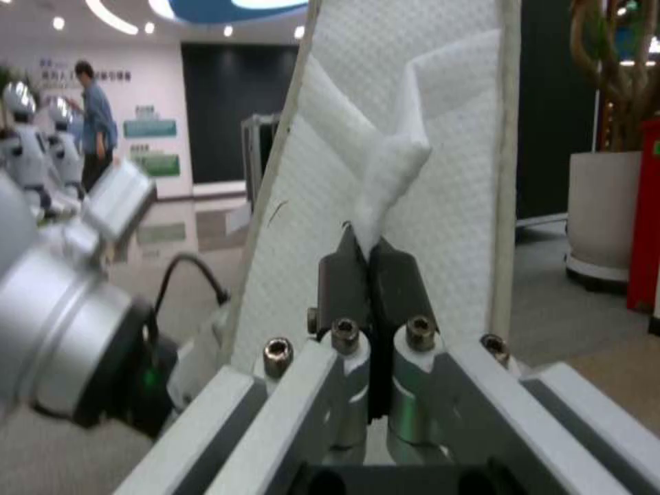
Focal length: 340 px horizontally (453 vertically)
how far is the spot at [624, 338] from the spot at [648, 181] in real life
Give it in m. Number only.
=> 0.52
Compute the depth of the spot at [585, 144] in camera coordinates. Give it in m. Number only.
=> 2.28
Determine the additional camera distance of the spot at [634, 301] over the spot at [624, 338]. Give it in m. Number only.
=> 0.19
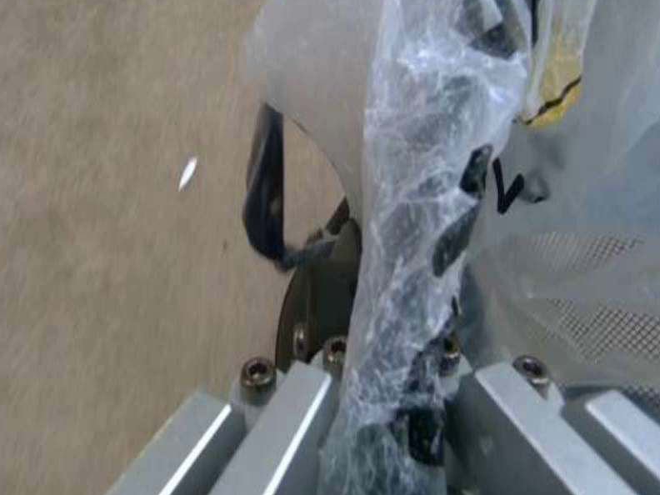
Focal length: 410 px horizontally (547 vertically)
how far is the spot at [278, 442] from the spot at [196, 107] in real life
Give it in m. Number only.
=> 0.41
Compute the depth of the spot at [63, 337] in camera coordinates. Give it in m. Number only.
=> 0.36
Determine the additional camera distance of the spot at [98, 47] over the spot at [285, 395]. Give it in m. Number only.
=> 0.35
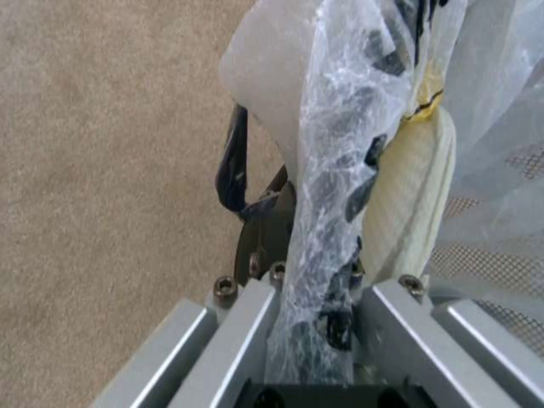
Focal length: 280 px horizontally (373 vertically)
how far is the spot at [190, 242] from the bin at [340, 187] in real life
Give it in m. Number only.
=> 0.33
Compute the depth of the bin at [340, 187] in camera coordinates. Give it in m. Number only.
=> 0.08
